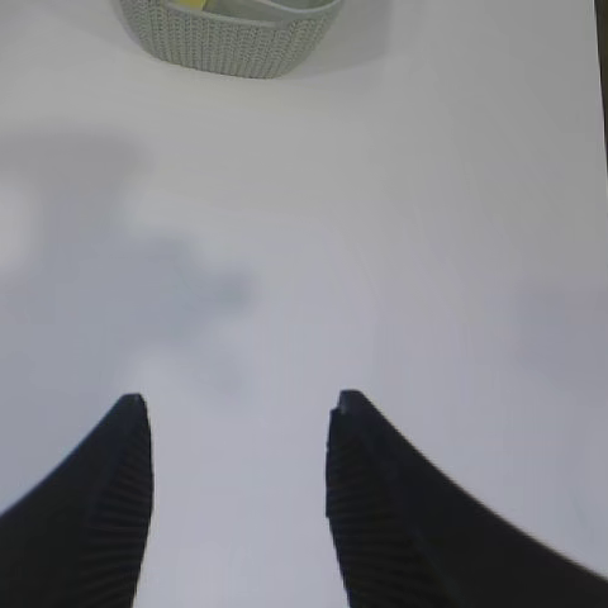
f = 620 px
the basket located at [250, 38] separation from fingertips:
31.6 cm.
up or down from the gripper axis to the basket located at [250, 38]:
Up.
